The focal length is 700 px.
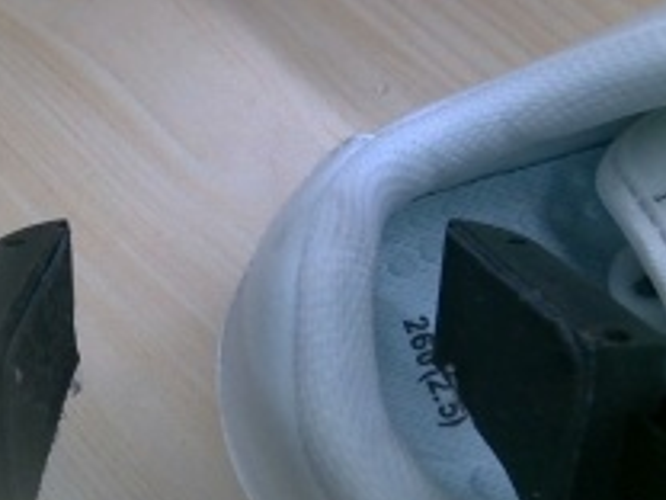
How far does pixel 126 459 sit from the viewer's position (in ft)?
0.57

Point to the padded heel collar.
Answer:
(315, 325)

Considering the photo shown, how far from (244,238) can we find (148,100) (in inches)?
1.93

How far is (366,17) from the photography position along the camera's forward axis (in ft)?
0.65

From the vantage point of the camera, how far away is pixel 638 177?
12.9 cm

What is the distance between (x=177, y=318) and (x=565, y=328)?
0.396 ft

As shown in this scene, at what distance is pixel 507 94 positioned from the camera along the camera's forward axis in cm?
11.1

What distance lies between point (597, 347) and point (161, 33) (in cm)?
15.9

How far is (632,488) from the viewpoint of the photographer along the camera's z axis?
0.259 ft

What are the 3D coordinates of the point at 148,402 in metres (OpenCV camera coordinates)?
(-0.048, 0.039, 0.176)

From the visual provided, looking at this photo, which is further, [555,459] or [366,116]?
[366,116]

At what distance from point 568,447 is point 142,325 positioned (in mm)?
125

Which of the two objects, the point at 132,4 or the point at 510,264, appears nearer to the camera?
the point at 510,264

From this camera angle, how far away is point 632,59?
0.342 ft

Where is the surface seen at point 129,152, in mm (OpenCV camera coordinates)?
(-57, -27, 188)

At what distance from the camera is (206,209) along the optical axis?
7.32 inches

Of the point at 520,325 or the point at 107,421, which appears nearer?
the point at 520,325

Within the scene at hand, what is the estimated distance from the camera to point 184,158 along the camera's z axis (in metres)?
0.19
